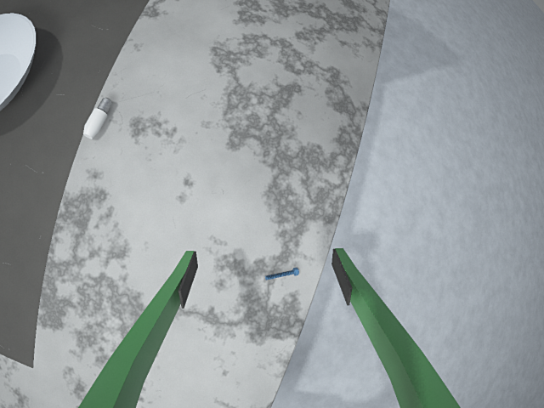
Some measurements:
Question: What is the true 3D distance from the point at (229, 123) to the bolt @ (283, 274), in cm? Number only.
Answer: 14.1

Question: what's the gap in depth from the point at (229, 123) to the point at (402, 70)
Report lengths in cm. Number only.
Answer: 99.3

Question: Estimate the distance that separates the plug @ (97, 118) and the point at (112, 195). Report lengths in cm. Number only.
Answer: 6.7

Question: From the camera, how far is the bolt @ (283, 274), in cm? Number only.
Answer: 25.5

